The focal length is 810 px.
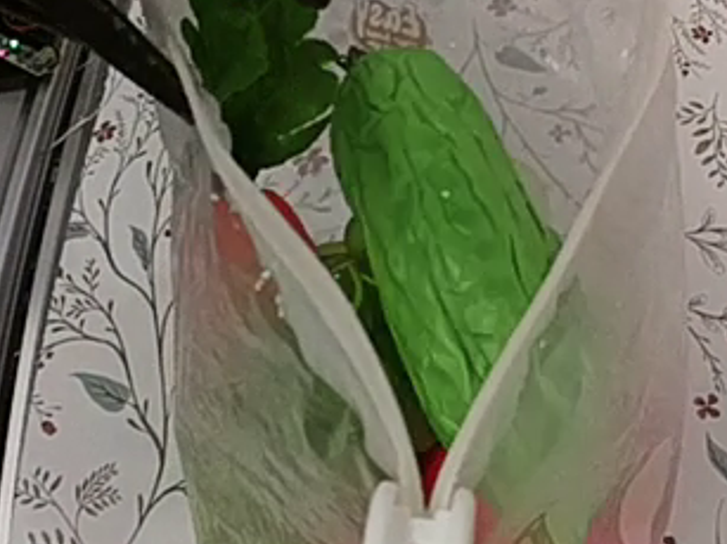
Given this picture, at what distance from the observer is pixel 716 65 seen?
0.434 meters

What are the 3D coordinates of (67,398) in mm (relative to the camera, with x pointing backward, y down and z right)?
(-362, 61, -139)

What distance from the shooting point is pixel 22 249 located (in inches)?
16.29

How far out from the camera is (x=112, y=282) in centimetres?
39.4

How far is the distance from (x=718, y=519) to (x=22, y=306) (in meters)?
0.344

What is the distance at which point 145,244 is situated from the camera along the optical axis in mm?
405

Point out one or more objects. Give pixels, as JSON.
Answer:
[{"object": "long green vegetable", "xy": [441, 223]}]

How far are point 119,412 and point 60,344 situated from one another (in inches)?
2.02

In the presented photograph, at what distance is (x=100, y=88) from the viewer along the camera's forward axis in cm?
47.3

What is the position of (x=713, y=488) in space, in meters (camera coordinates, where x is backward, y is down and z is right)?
(-0.308, 0.093, 0.144)

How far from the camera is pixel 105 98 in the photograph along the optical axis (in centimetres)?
46.7

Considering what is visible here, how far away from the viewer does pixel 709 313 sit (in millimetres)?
352

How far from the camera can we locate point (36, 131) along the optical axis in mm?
459
